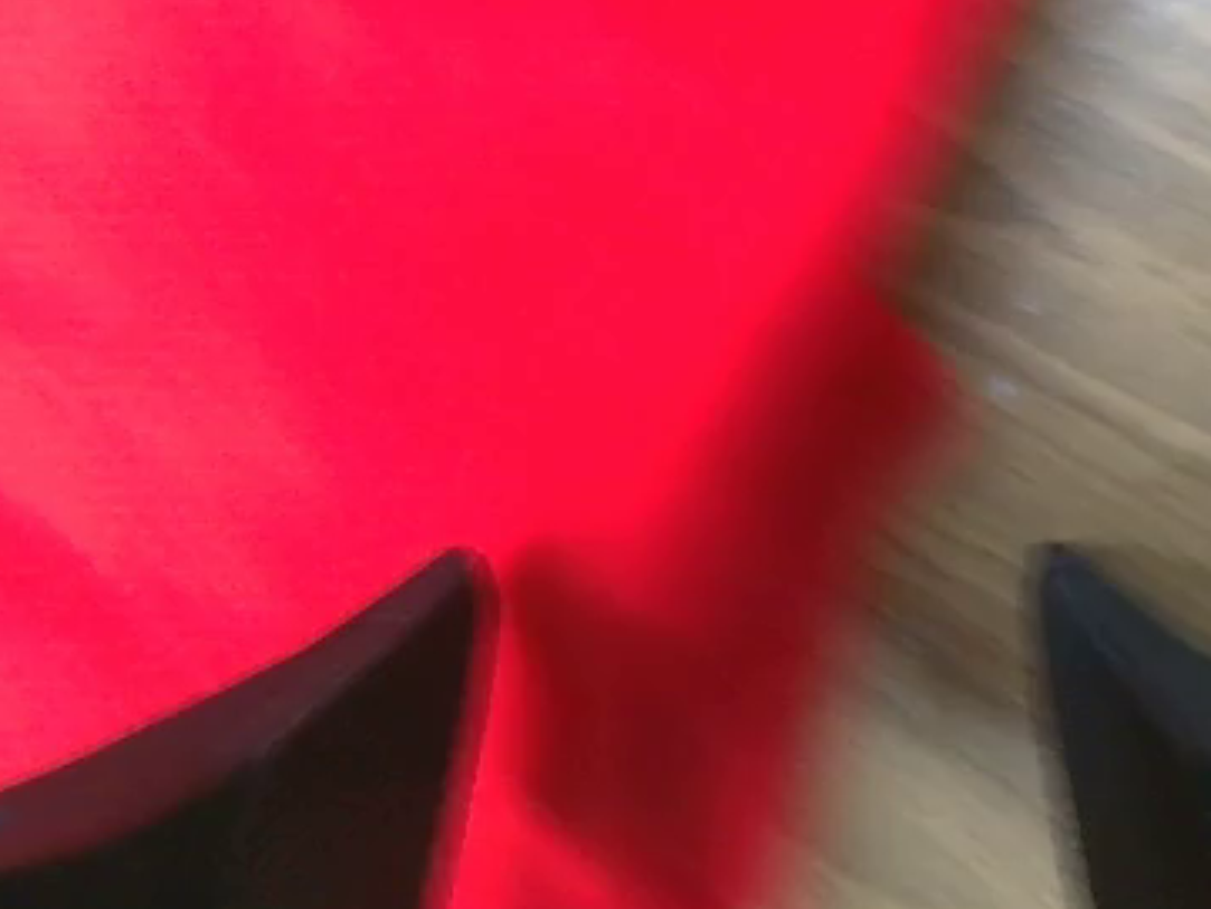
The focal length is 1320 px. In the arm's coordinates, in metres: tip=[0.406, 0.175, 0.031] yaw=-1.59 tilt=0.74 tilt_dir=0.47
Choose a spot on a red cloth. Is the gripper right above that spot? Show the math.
Red cloth: at (343, 62)
Going straight down, the gripper lands at: (803, 535)
Offset right in the image ≈ -0.063 m
Offset up in the image ≈ 0.058 m
Image right, in the arm's axes = (cos(yaw), sin(yaw)) = (cos(-1.59), sin(-1.59)) = (-0.019, -1.000)
Image up, in the arm's axes = (-sin(yaw), cos(yaw)) = (1.000, -0.019)
Move = offset right × image right + offset up × image up = -0.063 × (-0.019, -1.000) + 0.058 × (1.000, -0.019) = (0.059, 0.062) m
Target = tip + move = (0.406, 0.175) + (0.059, 0.062) = (0.465, 0.237) m
Length of the move = √(0.059² + 0.062²) = 0.086 m
Lined up (within 0.02 m)? 0.086 ≥ 0.02, so no
